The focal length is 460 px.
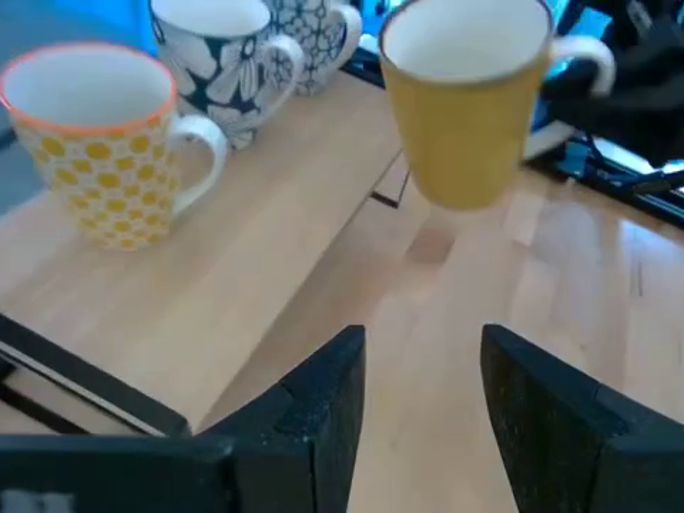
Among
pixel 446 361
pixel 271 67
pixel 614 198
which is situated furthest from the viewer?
pixel 614 198

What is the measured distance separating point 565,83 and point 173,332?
28.3 cm

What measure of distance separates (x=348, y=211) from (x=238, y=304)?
12.4 cm

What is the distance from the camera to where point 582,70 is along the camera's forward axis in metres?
0.260

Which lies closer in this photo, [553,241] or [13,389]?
[13,389]

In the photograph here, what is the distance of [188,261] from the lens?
0.328 metres

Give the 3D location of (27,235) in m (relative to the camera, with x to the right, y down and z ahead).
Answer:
(-0.208, -0.014, 0.322)

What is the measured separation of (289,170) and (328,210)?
0.054 m

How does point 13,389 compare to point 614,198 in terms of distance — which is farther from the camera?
point 614,198

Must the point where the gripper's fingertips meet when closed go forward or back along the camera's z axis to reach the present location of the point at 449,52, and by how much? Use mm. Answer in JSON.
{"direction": "forward", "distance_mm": 145}

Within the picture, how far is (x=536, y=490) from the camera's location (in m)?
0.074

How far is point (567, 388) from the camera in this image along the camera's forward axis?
7.0 centimetres

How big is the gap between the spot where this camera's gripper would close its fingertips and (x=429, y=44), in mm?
206

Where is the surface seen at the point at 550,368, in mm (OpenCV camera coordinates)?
(37, 20, 79)

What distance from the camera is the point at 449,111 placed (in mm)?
245

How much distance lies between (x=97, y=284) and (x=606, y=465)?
0.315 metres

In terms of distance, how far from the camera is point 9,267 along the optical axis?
1.000 feet

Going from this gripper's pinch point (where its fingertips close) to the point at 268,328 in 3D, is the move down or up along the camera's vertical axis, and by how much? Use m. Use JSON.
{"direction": "down", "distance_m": 0.027}

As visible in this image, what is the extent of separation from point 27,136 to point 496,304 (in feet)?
1.525

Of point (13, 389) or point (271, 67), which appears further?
point (13, 389)

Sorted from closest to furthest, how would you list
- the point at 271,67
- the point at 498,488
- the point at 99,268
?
the point at 99,268, the point at 271,67, the point at 498,488

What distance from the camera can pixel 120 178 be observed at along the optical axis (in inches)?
10.61

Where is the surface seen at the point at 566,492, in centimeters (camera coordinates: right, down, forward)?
(3.3, 3.4, 6.4)

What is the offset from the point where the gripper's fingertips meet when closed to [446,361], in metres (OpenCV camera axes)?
(0.092, 0.090, 0.369)

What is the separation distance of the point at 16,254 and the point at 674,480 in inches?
14.28

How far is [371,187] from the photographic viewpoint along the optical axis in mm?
409

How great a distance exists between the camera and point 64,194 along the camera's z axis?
28.0 centimetres
